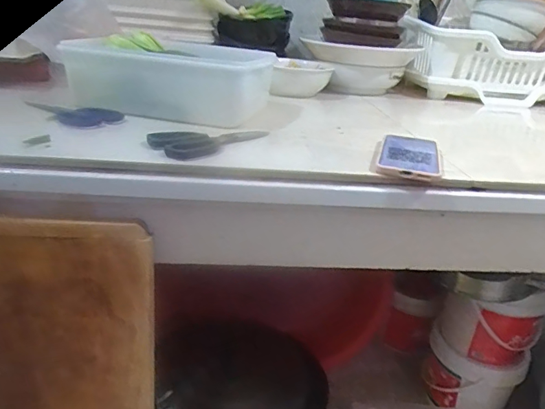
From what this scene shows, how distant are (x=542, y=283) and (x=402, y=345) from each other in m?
0.466

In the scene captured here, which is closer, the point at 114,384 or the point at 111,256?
the point at 111,256

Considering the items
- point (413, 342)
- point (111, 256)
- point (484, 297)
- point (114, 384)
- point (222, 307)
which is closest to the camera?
point (111, 256)

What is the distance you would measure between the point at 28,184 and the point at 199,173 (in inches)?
7.95

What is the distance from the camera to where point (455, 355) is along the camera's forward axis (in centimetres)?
109.4

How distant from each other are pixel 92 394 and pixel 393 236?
463mm

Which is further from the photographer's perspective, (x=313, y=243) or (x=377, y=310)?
(x=377, y=310)

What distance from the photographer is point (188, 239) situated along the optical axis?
1.922 feet

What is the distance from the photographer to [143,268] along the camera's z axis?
21.81 inches

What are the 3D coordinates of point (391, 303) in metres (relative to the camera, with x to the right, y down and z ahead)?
(0.334, 0.276, 1.251)

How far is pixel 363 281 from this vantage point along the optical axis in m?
1.248

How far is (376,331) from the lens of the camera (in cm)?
128.1

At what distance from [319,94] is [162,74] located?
41.7 cm

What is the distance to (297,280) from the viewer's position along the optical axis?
129.8 centimetres

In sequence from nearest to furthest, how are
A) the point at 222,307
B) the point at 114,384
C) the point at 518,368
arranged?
the point at 114,384 < the point at 518,368 < the point at 222,307

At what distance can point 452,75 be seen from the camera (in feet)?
3.349

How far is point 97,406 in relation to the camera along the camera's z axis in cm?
62.5

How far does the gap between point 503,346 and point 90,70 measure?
3.353 ft

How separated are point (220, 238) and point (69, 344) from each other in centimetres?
24.0

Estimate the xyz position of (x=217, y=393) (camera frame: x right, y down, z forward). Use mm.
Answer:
(-124, 429, 1012)

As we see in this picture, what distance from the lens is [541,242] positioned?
62.2 cm

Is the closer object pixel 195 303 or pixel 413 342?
pixel 413 342

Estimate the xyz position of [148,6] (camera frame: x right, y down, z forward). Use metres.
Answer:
(-0.279, -0.446, 1.007)
